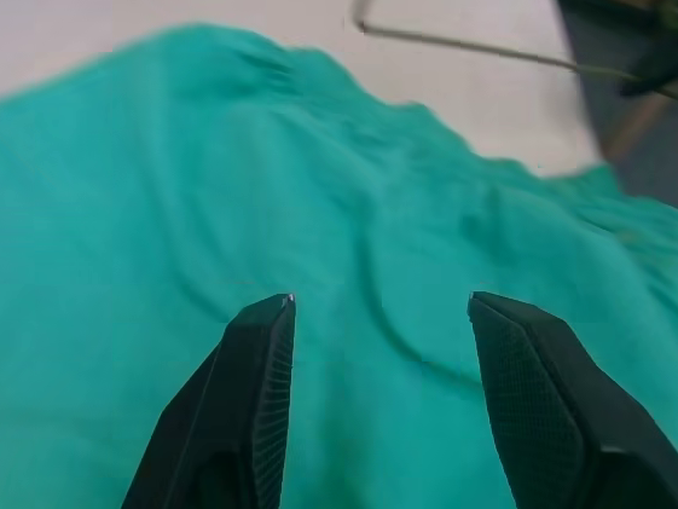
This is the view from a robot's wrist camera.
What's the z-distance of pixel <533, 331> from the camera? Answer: About 0.076 m.
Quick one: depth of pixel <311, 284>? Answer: About 0.192 m.
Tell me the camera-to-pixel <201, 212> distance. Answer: About 0.212 m.
